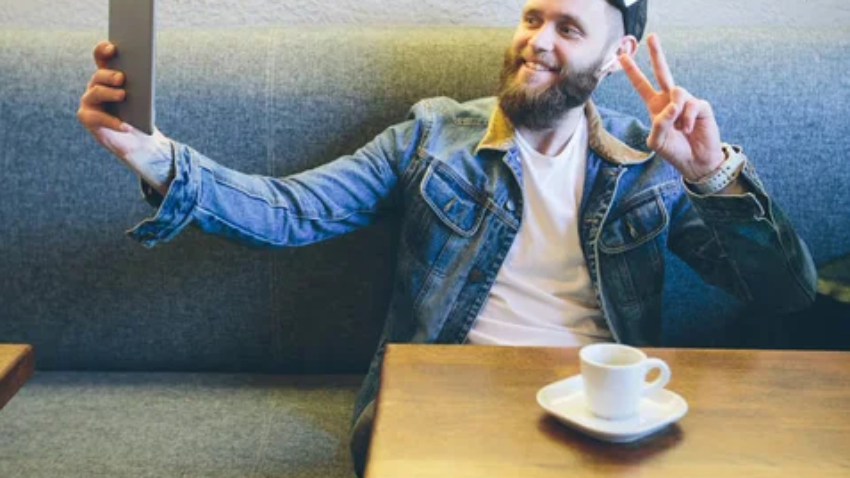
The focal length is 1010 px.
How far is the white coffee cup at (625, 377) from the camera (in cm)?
94.2
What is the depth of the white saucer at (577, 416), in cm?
96.7
